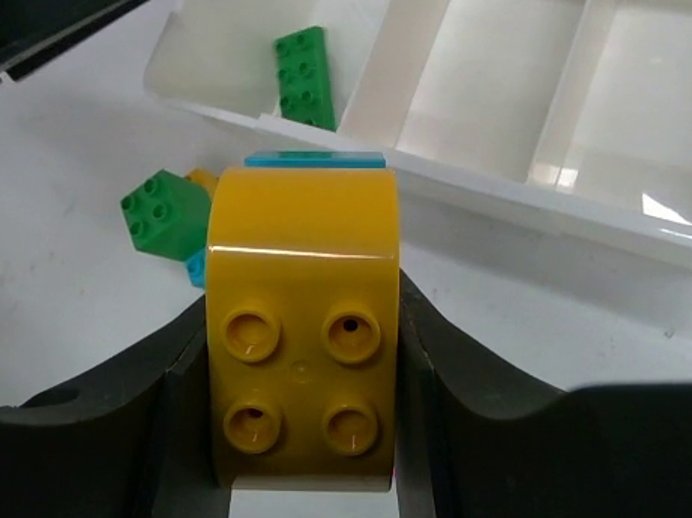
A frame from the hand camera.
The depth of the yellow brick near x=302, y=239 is 4 in.
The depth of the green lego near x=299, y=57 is 14 in.
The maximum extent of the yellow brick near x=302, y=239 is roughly 2 in.
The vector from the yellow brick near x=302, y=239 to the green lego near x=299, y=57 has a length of 11 in.
